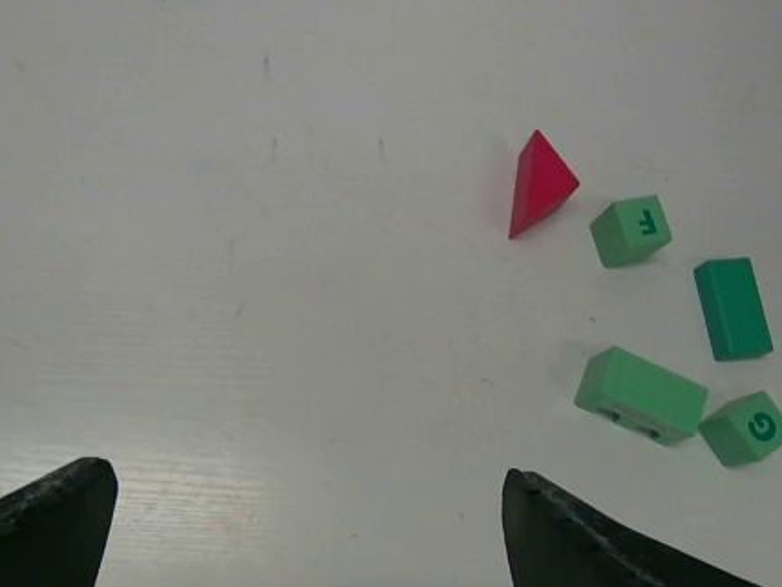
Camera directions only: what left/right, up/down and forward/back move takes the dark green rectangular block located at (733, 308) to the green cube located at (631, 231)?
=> left: 67 millimeters / up: 41 millimeters / back: 15 millimeters
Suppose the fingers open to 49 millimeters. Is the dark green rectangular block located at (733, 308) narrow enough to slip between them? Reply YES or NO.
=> YES
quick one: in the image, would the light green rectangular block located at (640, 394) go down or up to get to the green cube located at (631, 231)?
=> up
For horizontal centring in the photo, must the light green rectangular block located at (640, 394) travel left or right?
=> left
